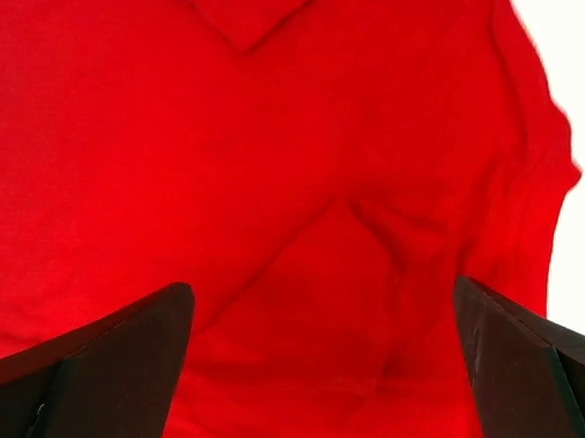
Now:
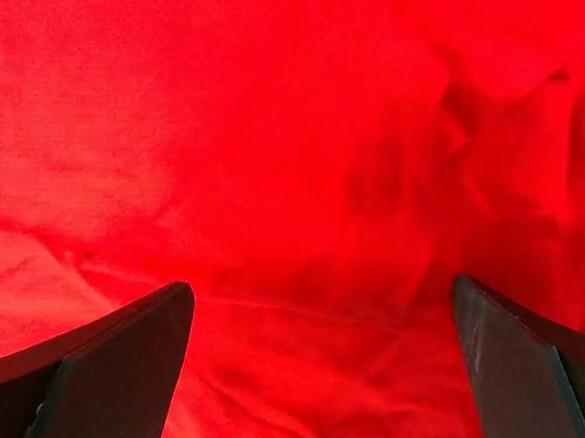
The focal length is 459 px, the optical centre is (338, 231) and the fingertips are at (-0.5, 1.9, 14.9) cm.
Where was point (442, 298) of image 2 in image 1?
[397, 372]
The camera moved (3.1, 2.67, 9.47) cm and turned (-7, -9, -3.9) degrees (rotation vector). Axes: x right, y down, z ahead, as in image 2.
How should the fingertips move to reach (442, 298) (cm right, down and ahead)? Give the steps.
In image 1: (397, 372)
Lens distortion: small
Without the rotation = (397, 372) rotated by (7, 9, 3.9) degrees = (461, 322)
Disparity in y = 322 - 298 = 24 px
Pixels from centre = 322 - 231 = 91 px
Depth = (focal length * move down - pixels from centre * move ahead) / disparity = (459 * 2.67 - 91 * 9.47) / 24 = (1225.53 - 861.77) / 24 = 363.76 / 24 = 15.2 cm
Right of the camera = (x - centre x) * depth / focal length = (442 - 338) * 15.2 / 459 = 3.4 cm
Down from the camera = (y - centre y) * depth / focal length = (298 - 231) * 15.2 / 459 = 2.2 cm
From the fingertips = (right, down, depth) - fingertips = (3.4, 2.2, 15.2) - (-0.5, 1.9, 14.9) = (3.9, 0.3, 0.3) cm
Is that point where the fingertips would close? maybe
